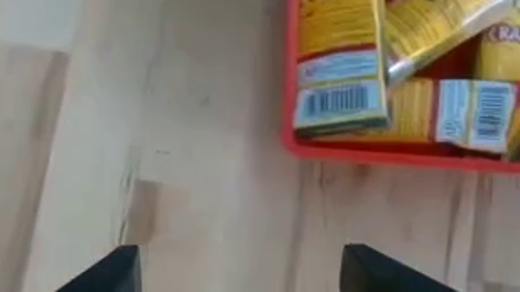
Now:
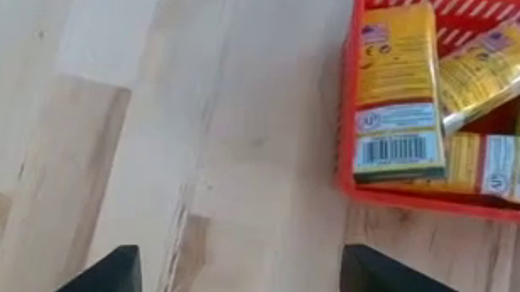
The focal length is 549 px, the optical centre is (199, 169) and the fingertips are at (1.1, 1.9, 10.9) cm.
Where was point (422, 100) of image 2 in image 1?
[366, 47]
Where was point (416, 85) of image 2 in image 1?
[360, 31]
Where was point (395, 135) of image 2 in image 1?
[336, 86]
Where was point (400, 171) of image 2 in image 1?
[341, 123]
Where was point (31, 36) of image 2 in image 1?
out of view
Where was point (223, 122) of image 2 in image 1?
[168, 81]
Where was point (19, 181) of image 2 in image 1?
out of view
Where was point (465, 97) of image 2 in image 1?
[414, 41]
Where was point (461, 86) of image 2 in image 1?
[410, 30]
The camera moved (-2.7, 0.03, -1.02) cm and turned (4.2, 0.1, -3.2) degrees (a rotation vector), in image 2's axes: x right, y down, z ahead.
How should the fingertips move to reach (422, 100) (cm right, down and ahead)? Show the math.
Match in image 1: (366, 47)
Lens distortion: small
With the camera's turn undone = (366, 47) rotated by (-4.2, -0.1, 3.2) degrees = (368, 98)
Shift in x = 368 - 422 = -54 px
Pixels from centre = 368 - 199 = 169 px
Depth = (focal length × move right - pixels from centre × move ahead) / shift = (549 × (-2.7) - 169 × (-1.02)) / (-54) = (-1482.3 - (-172.38)) / (-54) = -1309.92 / (-54) = 24.3 cm
Right of the camera = (x - centre x) × depth / focal length = (422 - 199) × 24.3 / 549 = 9.9 cm
Down from the camera = (y - centre y) × depth / focal length = (100 - 169) × 24.3 / 549 = -3.1 cm
Offset = (right, down, depth) - fingertips = (9.9, -3.1, 24.3) - (1.1, 1.9, 10.9) = (8.8, -5.0, 13.4) cm
Is that point where the fingertips would close? no
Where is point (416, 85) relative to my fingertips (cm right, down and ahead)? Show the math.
Match in image 1: (360, 31)
Lens distortion: small
With the camera's turn undone = (360, 31) rotated by (-4.2, -0.1, 3.2) degrees = (363, 82)
Shift in x = 363 - 416 = -53 px
Pixels from centre = 363 - 199 = 164 px
Depth = (focal length × move right - pixels from centre × move ahead) / shift = (549 × (-2.7) - 164 × (-1.02)) / (-53) = (-1482.3 - (-167.28)) / (-53) = -1315.02 / (-53) = 24.8 cm
Right of the camera = (x - centre x) × depth / focal length = (416 - 199) × 24.8 / 549 = 9.8 cm
Down from the camera = (y - centre y) × depth / focal length = (85 - 169) × 24.8 / 549 = -3.8 cm
Offset = (right, down, depth) - fingertips = (9.8, -3.8, 24.8) - (1.1, 1.9, 10.9) = (8.7, -5.7, 13.9) cm
Is that point where the fingertips would close? no
